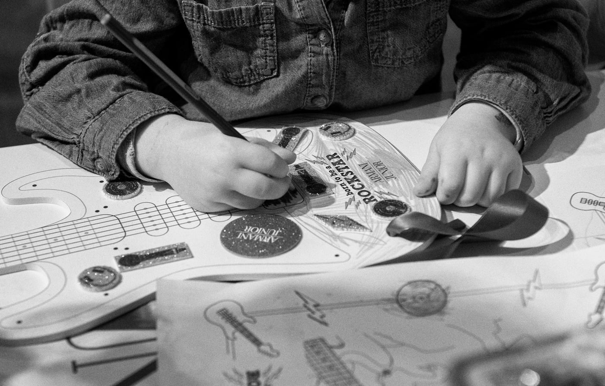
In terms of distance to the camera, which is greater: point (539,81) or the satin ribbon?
Point (539,81) is farther.
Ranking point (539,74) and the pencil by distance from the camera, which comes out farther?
It's point (539,74).
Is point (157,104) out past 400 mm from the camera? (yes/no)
Yes.
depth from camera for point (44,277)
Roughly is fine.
That's 625 mm.
